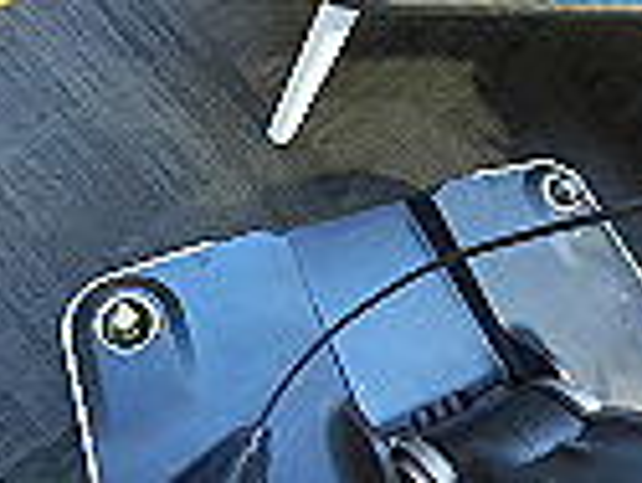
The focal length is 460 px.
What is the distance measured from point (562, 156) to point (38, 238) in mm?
1049

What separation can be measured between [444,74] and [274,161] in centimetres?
45.6

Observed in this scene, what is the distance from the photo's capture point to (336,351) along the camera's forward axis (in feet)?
1.558

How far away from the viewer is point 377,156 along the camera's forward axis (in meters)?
0.907

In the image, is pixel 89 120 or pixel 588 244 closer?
pixel 588 244

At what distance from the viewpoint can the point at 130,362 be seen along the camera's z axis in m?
0.419

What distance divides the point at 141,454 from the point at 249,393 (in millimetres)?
105

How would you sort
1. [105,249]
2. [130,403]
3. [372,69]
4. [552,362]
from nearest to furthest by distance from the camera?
[130,403]
[552,362]
[105,249]
[372,69]

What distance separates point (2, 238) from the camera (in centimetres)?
67.4

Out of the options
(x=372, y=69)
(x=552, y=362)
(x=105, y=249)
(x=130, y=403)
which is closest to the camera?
(x=130, y=403)

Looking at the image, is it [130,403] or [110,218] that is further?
[110,218]

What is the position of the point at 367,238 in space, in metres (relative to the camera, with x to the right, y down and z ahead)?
(0.054, -0.003, 0.541)

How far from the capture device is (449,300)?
1.766 feet

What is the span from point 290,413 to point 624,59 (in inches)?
51.12

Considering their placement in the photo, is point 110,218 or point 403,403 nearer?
point 403,403

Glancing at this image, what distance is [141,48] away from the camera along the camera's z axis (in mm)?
834

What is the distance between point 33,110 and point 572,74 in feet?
3.832

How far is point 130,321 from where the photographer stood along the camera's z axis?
1.420ft

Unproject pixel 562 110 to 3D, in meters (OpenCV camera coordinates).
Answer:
(0.570, -0.309, 1.090)

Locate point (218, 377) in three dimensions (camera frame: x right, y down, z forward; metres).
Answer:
(-0.097, 0.129, 0.431)

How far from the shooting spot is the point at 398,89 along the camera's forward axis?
971 mm

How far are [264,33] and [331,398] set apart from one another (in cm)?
74.1

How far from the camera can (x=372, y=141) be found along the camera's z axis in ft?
2.997
